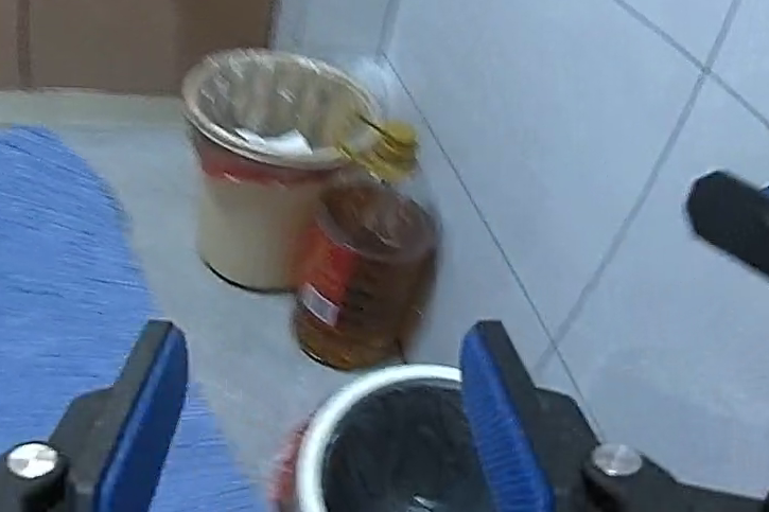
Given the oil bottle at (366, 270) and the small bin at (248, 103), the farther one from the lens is the small bin.
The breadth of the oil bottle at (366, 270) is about 0.158 meters.
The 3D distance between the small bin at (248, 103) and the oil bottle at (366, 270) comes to 0.343 meters.
